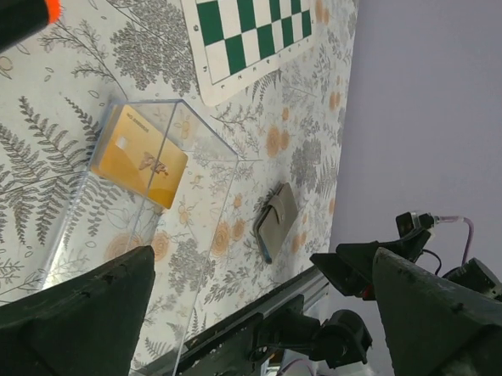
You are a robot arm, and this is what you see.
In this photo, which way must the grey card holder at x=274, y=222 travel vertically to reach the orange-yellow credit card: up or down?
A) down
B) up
B)
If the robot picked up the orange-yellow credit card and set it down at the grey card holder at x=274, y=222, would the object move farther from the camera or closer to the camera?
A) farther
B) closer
A)
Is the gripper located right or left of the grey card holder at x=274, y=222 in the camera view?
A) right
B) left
B)
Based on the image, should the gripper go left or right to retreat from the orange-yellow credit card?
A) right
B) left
A)
